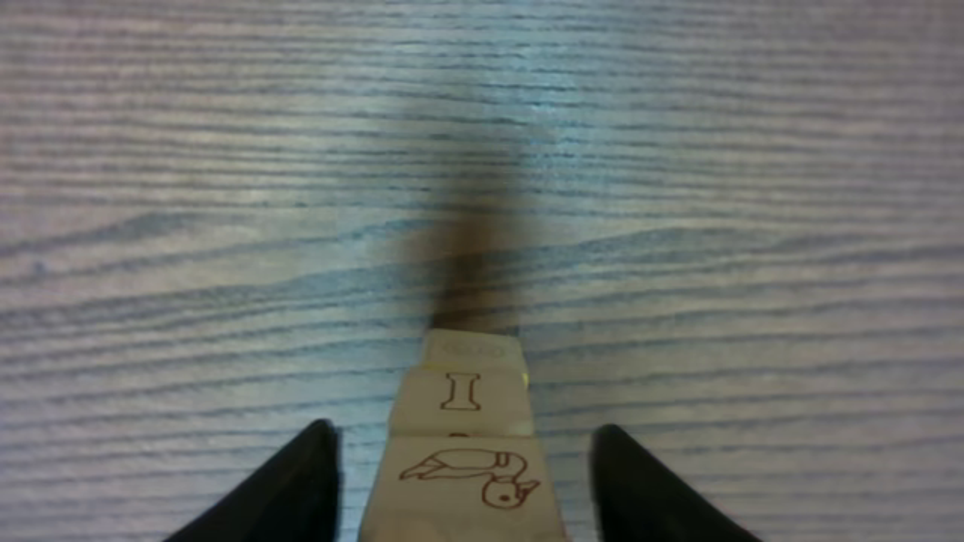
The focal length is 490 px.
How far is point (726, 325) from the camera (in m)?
0.158
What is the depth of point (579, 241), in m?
0.153
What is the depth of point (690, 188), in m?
0.150
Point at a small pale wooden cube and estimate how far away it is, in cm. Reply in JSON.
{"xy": [449, 404], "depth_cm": 10.7}
